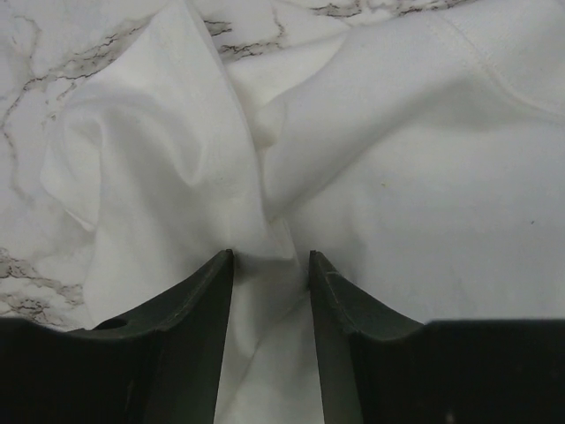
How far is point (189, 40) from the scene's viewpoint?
0.484 ft

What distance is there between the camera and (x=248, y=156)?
0.14 m

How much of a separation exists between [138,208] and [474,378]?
5.78 inches

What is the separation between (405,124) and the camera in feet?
0.43

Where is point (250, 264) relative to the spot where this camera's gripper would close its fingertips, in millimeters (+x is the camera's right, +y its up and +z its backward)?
(-9, -2, -1)

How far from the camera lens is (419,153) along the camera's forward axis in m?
0.14

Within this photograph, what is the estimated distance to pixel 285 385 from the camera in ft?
0.51

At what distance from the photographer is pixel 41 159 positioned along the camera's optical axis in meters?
0.20

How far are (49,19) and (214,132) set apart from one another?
143 millimetres

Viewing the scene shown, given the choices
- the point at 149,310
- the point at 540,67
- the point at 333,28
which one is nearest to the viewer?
the point at 149,310

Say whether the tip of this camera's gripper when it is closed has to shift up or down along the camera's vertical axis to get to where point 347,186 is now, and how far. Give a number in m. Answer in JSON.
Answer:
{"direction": "up", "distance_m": 0.031}

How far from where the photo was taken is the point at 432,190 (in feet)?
0.45

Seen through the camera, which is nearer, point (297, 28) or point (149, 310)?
point (149, 310)

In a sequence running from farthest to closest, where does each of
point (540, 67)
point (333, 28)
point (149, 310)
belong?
1. point (333, 28)
2. point (540, 67)
3. point (149, 310)

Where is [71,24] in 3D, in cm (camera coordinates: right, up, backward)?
(-12.1, 10.8, -19.3)

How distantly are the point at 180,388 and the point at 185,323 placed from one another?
0.01 metres

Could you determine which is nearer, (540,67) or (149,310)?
(149,310)

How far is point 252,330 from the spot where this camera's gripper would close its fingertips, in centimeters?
3.5

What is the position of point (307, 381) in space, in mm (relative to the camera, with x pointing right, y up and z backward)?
(10, -73, -152)

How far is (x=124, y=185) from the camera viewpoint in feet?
0.49

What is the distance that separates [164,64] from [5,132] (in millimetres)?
136

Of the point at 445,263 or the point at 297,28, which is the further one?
the point at 297,28

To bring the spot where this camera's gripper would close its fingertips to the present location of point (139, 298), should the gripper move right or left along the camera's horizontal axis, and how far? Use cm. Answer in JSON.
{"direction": "left", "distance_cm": 6.0}

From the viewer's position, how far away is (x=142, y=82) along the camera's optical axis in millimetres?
149

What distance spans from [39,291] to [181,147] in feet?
0.46

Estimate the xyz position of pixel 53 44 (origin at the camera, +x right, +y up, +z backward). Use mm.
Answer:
(-133, 99, -197)

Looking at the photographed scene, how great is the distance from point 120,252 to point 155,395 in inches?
4.16
